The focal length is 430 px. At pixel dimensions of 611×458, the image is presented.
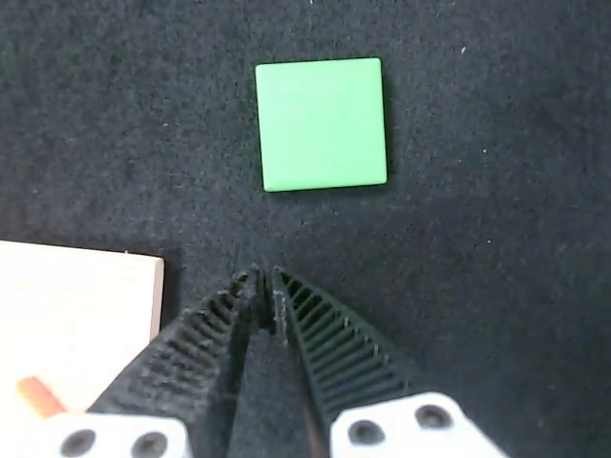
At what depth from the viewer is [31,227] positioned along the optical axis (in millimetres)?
134

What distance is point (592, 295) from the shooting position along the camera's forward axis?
0.449 ft

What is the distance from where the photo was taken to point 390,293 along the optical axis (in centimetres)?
13.6

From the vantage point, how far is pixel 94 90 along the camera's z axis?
0.435 ft

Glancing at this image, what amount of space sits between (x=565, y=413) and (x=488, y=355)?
32mm

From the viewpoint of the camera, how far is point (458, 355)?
0.449ft

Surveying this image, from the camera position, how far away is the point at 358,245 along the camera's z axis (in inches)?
5.32

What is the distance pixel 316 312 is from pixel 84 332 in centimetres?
7.5

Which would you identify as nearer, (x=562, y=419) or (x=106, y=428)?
(x=106, y=428)

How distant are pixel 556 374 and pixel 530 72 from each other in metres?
0.095

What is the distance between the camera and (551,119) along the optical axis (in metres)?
0.135

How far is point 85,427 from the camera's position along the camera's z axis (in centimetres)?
7.4

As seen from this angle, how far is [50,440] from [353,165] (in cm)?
9.4

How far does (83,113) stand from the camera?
0.436 feet

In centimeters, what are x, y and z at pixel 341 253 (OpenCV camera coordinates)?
(1.3, 1.0, 13.5)

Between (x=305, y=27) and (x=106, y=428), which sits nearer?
(x=106, y=428)

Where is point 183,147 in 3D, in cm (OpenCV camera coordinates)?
(-3.6, -2.3, 13.4)

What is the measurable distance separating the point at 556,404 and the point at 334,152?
0.350 ft

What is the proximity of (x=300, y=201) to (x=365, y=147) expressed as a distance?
2.6 cm

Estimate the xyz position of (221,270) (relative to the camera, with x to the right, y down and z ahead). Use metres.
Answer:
(-0.025, 0.015, 0.135)
